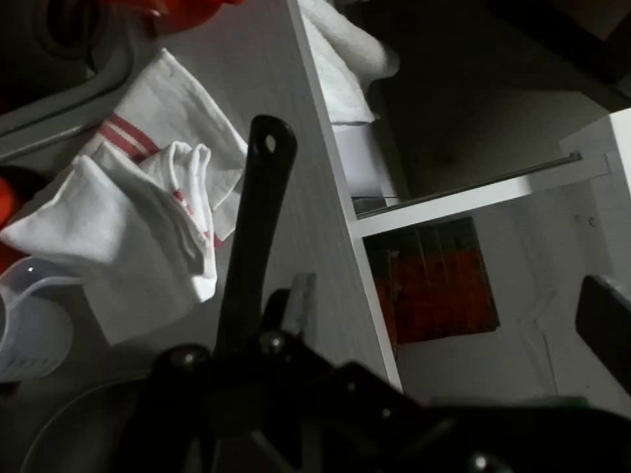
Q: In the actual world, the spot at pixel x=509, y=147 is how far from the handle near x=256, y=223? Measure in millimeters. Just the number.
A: 1052
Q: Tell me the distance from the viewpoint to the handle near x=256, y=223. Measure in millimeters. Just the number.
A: 297
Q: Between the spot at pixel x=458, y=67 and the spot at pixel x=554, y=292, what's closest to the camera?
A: spot at pixel x=554, y=292
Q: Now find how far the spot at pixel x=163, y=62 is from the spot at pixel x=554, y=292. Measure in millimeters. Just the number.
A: 427
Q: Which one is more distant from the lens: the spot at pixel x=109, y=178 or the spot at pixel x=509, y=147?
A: spot at pixel x=509, y=147
